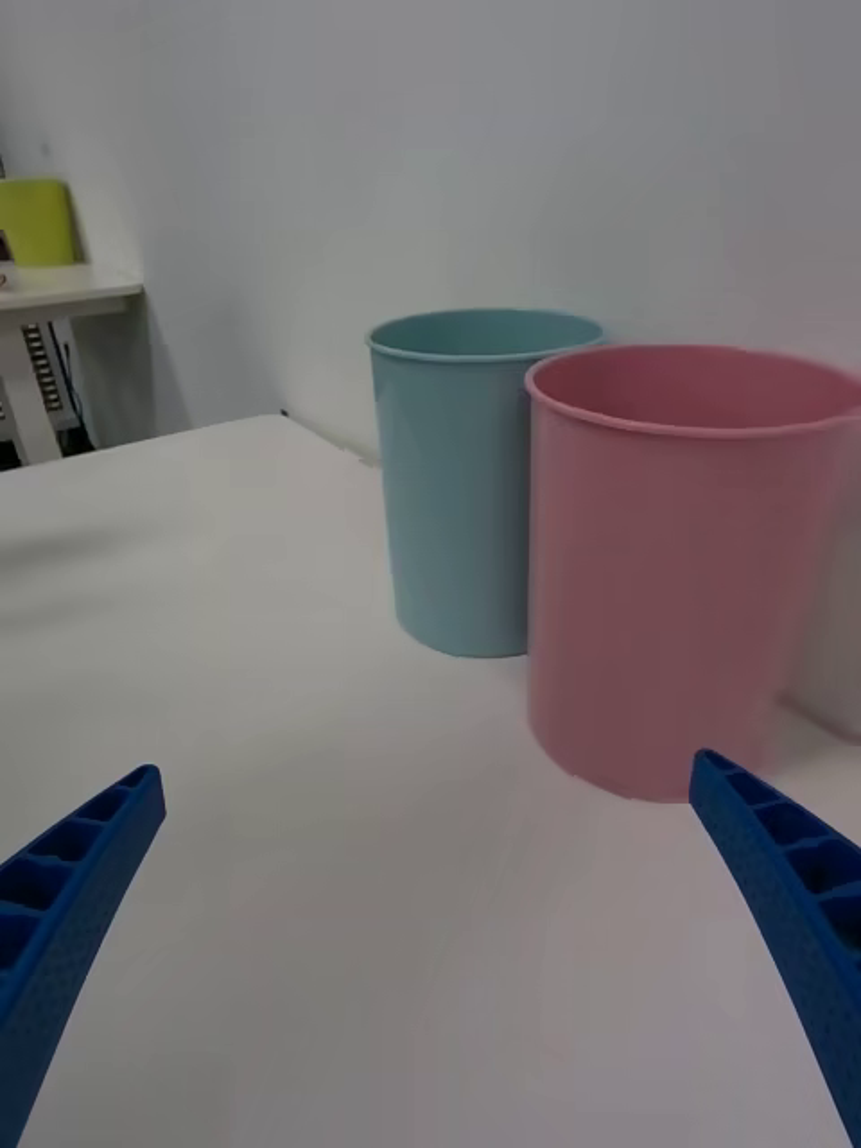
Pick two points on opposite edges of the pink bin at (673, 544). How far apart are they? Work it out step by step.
True size ≈ 14.1 cm
Edge pixels: (531, 573), (813, 573)
Apparent size = 813 - 531 = 282 px
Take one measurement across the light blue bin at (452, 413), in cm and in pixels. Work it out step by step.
True size ≈ 26.4 cm
Edge pixels: (485, 311), (485, 655)
Apparent size = 655 - 311 = 344 px
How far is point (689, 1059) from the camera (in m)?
0.28
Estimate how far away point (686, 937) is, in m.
0.33
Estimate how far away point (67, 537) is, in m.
0.73
